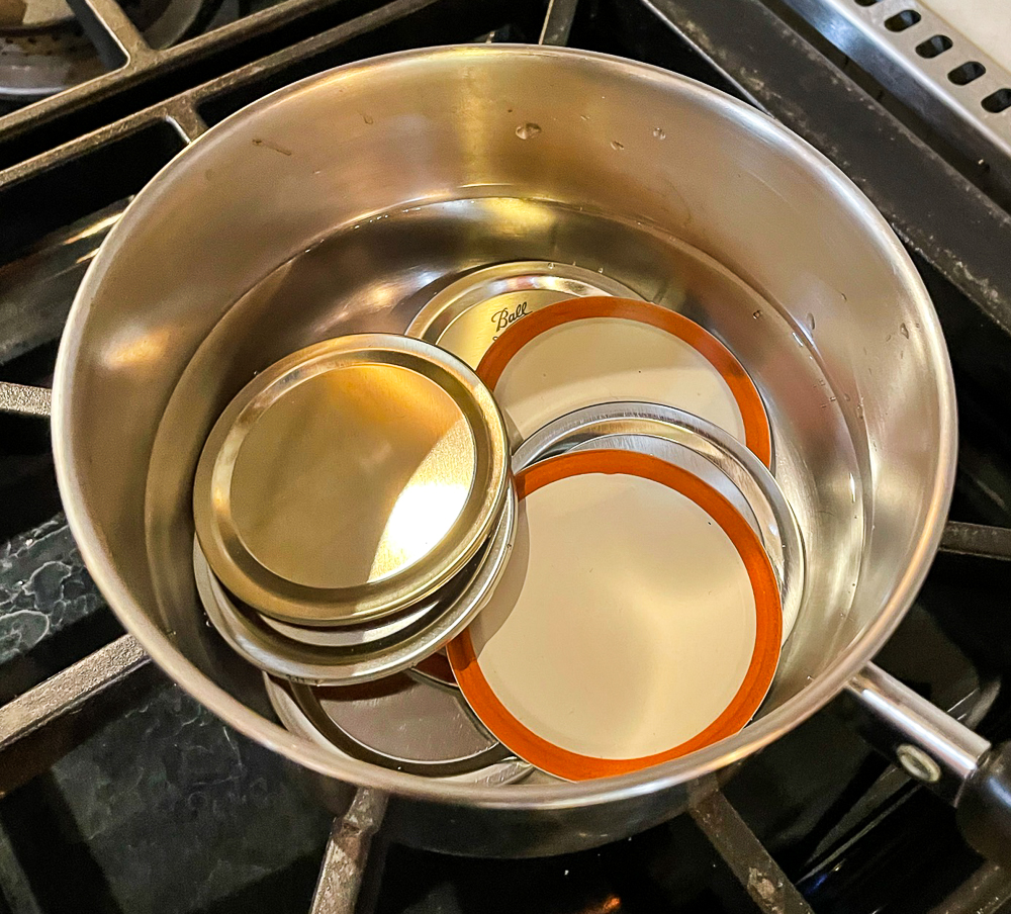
**Looking at the canning lid at (620, 620), how wide is it? Answer in centimeters. Leave out the unit.**
6.8

**What's the minimum gripper opening that fits around the gold canning lid at (351, 479)? Answer in centimeters. Leave out the unit.**
7.0

**From this vantage point, how far off is the silver canning lid at (366, 652)? Answer in centimeters. Leave out the unit.**
24.0

**If I'm looking through this camera, how far away is the canning lid at (620, 620)? Answer in centimeters. Leave out the unit.**
24.7

